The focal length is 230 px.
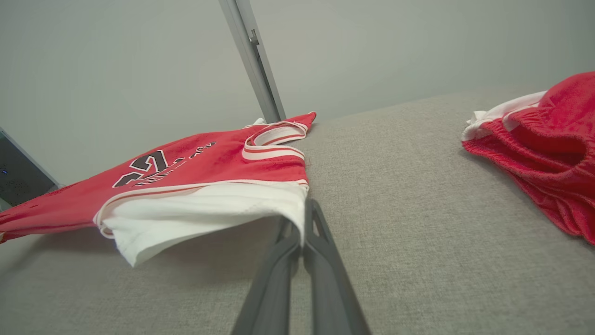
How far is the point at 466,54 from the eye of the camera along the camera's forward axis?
53.8 centimetres

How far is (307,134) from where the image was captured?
1.088ft

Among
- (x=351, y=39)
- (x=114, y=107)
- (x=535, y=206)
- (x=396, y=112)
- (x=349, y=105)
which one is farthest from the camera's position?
(x=114, y=107)

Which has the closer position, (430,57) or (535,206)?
(535,206)

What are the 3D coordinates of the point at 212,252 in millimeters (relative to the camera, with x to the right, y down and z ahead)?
(-68, 57, 189)

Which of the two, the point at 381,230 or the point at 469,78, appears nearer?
the point at 381,230

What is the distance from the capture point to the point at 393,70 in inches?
22.84

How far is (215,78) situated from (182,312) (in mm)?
651

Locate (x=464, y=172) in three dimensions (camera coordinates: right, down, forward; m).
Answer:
(0.141, -0.010, 0.188)

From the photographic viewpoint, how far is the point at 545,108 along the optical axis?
16.3cm

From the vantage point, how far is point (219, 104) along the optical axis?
2.300ft

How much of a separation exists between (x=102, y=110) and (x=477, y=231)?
1.01 metres

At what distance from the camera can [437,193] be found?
177 millimetres

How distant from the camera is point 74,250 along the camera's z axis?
0.827 ft

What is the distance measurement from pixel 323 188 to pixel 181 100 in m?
0.67

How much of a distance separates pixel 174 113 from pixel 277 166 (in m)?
0.65

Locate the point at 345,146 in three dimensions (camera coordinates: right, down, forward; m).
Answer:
(0.060, -0.044, 0.272)

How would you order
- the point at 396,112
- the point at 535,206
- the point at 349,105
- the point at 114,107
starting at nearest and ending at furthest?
the point at 535,206, the point at 396,112, the point at 349,105, the point at 114,107

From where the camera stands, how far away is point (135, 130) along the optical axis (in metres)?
0.78

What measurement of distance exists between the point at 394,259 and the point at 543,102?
6.93 inches

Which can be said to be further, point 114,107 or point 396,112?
point 114,107

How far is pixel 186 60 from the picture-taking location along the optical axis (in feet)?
2.08

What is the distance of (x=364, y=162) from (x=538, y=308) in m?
0.16
